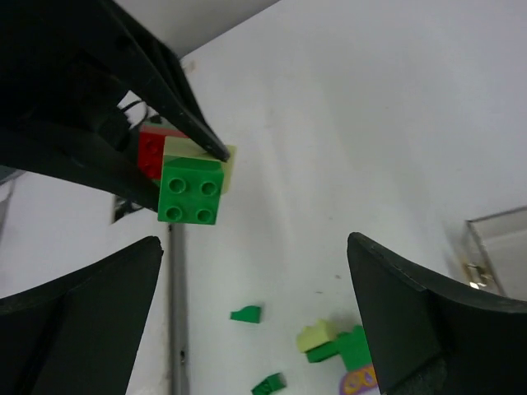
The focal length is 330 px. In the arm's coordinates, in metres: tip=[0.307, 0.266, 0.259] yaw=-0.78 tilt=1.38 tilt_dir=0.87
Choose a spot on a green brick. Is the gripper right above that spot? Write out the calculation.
Green brick: at (191, 181)
Spot straight below the gripper: (350, 315)
Error right in the picture: about -0.031 m
Error up in the picture: about 0.034 m
Picture right, in the arm's axes = (cos(yaw), sin(yaw)) = (cos(-0.78), sin(-0.78)) = (0.711, -0.703)
Picture up, in the arm's axes = (-sin(yaw), cos(yaw)) = (0.703, 0.711)
Move = error right * picture right + error up * picture up = -0.031 * (0.711, -0.703) + 0.034 * (0.703, 0.711) = (0.002, 0.046) m
Target = tip + move = (0.307, 0.266) + (0.002, 0.046) = (0.309, 0.312) m
Length of the move = sqrt(0.002^2 + 0.046^2) = 0.046 m
Lined up (within 0.02 m)? 0.046 >= 0.02, so no
